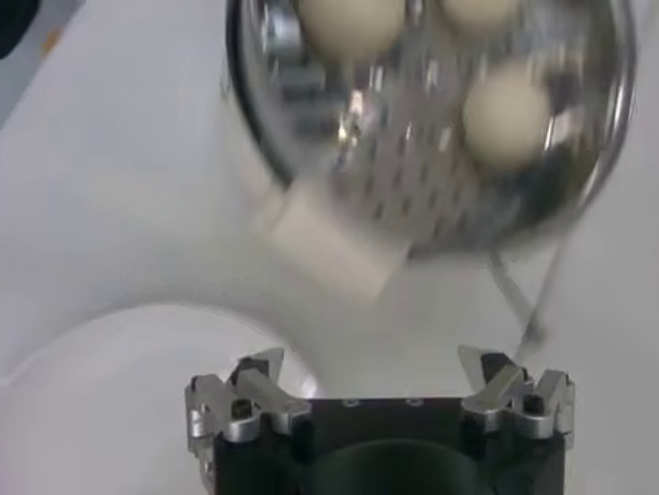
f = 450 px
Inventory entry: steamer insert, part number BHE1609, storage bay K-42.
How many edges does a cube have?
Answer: Twelve edges
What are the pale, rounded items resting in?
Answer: The pale, rounded items are resting in a shiny metal vessel with a perforated base.
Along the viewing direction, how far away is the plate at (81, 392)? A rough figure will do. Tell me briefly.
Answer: Looks like 15 inches.
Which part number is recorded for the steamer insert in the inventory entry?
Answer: The recorded part number is BHE1609.
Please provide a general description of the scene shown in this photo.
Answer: A shiny metal vessel with a perforated base holds several pale, rounded items on a white surface. A white, round dish lies at the lower left, and a black gripper with metallic jaws is visible at the bottom edge. The image is somewhat blurred.
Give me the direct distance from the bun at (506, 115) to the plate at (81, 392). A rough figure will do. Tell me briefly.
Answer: It's about 16 inches.
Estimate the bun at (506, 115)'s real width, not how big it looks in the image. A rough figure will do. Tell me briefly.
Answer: I'd put it at 3 inches.
